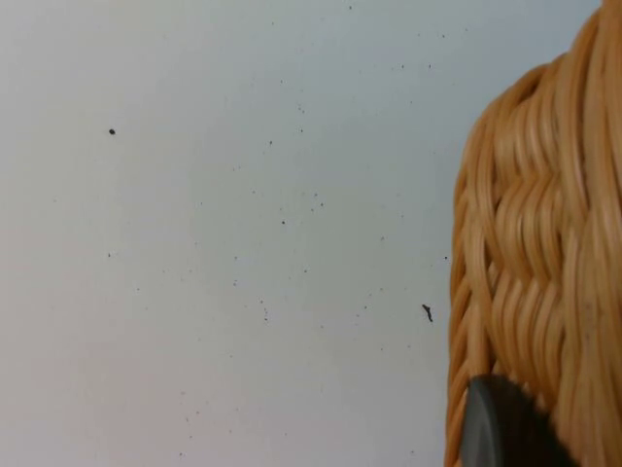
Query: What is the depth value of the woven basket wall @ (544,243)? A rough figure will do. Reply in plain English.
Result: The woven basket wall @ (544,243) is at a depth of 9 cm.
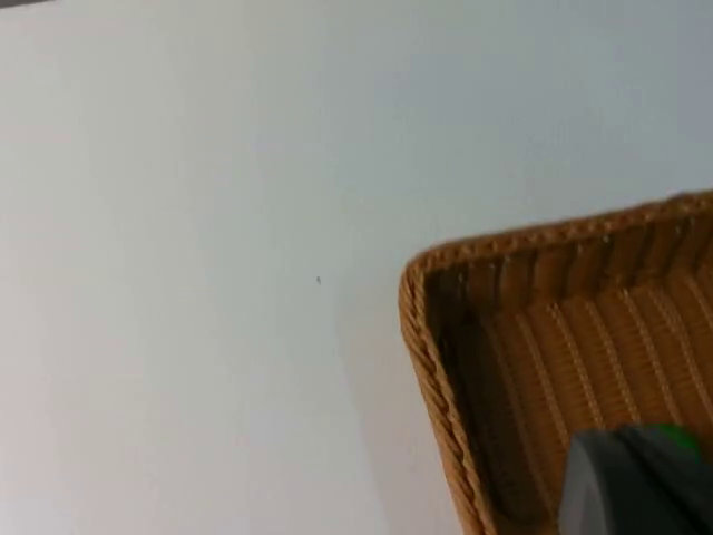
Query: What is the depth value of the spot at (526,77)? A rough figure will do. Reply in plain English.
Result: The spot at (526,77) is at a depth of 53 cm.
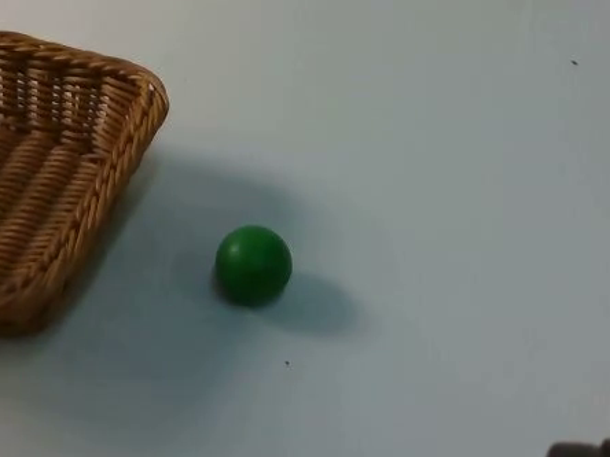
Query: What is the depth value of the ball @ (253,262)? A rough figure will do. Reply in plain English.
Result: The ball @ (253,262) is at a depth of 47 cm.
